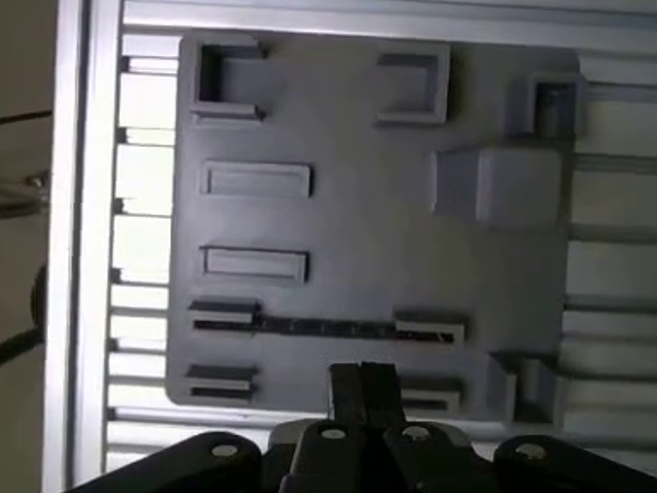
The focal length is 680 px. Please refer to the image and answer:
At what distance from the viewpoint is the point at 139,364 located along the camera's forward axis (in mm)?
384

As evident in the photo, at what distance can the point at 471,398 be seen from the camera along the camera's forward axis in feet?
1.245

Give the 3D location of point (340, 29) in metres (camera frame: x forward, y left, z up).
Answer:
(0.364, -0.006, 0.119)

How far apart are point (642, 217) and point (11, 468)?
3.841 feet

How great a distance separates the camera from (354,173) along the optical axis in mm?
365

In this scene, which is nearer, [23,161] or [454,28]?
[454,28]

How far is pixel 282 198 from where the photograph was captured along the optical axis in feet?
1.198

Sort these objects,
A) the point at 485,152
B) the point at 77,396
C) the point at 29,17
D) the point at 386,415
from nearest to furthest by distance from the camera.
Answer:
the point at 386,415
the point at 485,152
the point at 77,396
the point at 29,17

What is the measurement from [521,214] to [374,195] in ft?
0.464

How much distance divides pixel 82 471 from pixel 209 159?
19.5 cm

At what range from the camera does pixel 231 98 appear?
0.360m

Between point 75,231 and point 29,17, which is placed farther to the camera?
point 29,17

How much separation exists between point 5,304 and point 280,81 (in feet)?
3.221

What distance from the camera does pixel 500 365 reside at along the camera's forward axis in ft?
1.177

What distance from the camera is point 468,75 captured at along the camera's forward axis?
0.362 metres

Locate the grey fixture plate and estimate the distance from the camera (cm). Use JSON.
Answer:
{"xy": [360, 220], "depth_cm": 36.8}

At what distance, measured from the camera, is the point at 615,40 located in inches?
14.41

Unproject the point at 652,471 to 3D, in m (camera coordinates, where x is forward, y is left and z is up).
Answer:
(0.392, -0.184, -0.127)
